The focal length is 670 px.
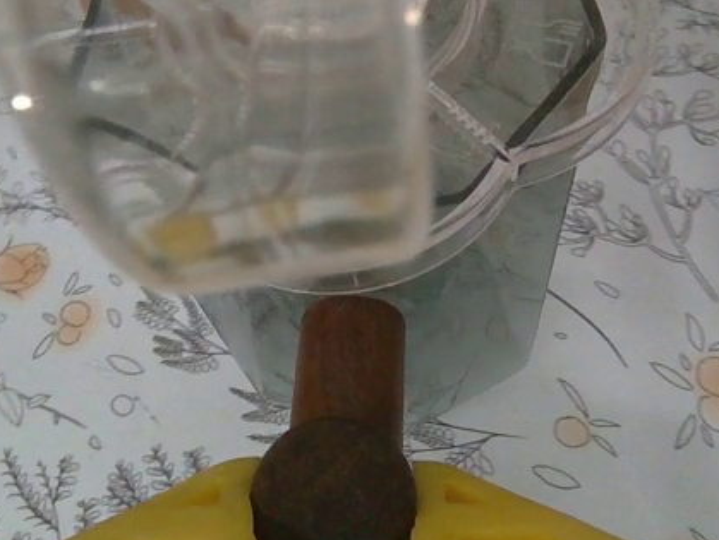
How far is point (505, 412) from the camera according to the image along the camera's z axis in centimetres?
17.7

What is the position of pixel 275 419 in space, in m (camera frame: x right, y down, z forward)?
(-0.022, 0.039, 0.178)

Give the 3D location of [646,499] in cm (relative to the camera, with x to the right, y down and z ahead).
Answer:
(6.9, 5.6, 16.7)

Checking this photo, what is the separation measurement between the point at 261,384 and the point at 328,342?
0.081m

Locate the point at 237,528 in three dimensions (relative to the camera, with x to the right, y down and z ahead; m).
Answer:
(-0.013, 0.028, 0.073)

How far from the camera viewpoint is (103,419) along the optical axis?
0.586ft

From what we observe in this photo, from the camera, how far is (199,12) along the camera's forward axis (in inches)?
3.35

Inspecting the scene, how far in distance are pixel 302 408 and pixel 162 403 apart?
0.325ft

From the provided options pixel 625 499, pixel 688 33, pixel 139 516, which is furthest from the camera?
pixel 688 33

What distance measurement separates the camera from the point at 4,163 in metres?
0.214

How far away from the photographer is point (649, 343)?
7.22 inches

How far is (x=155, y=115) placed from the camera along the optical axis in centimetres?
8.7

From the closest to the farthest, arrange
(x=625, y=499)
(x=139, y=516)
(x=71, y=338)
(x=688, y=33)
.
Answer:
(x=139, y=516)
(x=625, y=499)
(x=71, y=338)
(x=688, y=33)

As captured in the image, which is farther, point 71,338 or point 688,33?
point 688,33

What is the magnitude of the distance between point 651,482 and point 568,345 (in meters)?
0.038

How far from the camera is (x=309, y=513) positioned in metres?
0.074

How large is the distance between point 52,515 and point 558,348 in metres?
0.139

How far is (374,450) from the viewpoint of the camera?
8.0 cm

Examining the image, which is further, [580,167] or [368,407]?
[580,167]

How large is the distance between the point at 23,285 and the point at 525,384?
148mm

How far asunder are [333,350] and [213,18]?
0.048 m

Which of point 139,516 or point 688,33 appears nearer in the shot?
point 139,516

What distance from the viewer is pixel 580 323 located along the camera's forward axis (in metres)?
0.186
